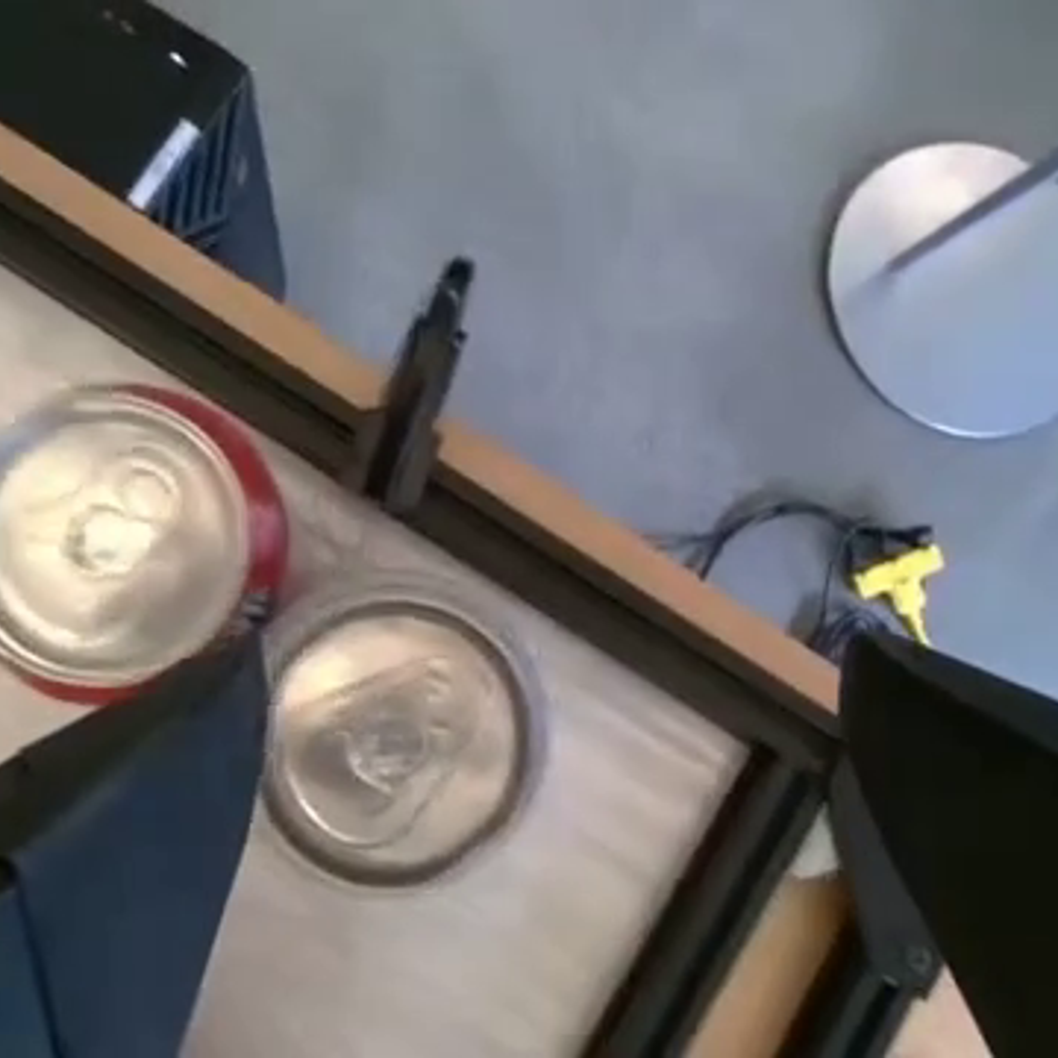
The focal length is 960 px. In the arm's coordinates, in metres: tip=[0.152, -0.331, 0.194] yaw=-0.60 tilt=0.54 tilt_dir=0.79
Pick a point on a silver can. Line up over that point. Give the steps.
Silver can: at (395, 739)
Spot straight below the gripper: (425, 697)
Error right in the image ≈ -0.010 m
Error up in the image ≈ -0.014 m
Image right, in the arm's axes = (cos(yaw), sin(yaw)) = (cos(-0.60), sin(-0.60)) = (0.825, -0.565)
Image up, in the arm's axes = (-sin(yaw), cos(yaw)) = (0.565, 0.825)
Move = error right * image right + error up * image up = -0.010 * (0.825, -0.565) + (-0.014) * (0.565, 0.825) = (-0.016, -0.006) m
Goal = tip + move = (0.152, -0.331) + (-0.016, -0.006) = (0.136, -0.337) m
Length of the move = sqrt((-0.016)^2 + (-0.006)^2) = 0.017 m
Lined up before moving (within 0.02 m)? 0.017 < 0.02, so yes
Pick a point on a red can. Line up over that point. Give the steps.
Red can: at (119, 542)
Spot straight below the gripper: (425, 697)
Error right in the image ≈ -0.067 m
Error up in the image ≈ 0.028 m
Image right, in the arm's axes = (cos(yaw), sin(yaw)) = (cos(-0.60), sin(-0.60)) = (0.825, -0.565)
Image up, in the arm's axes = (-sin(yaw), cos(yaw)) = (0.565, 0.825)
Move = error right * image right + error up * image up = -0.067 * (0.825, -0.565) + 0.028 * (0.565, 0.825) = (-0.039, 0.061) m
Goal = tip + move = (0.152, -0.331) + (-0.039, 0.061) = (0.113, -0.270) m
Length of the move = sqrt((-0.039)^2 + 0.061^2) = 0.072 m
Lined up before moving (within 0.02 m)? 0.072 >= 0.02, so no
